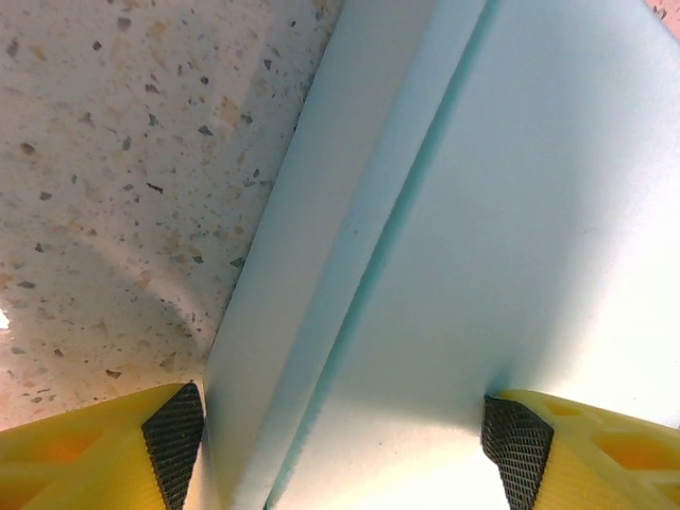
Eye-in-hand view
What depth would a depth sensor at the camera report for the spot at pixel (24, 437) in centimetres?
6.5
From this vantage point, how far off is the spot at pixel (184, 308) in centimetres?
9.4
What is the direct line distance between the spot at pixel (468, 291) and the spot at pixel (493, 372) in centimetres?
2.4
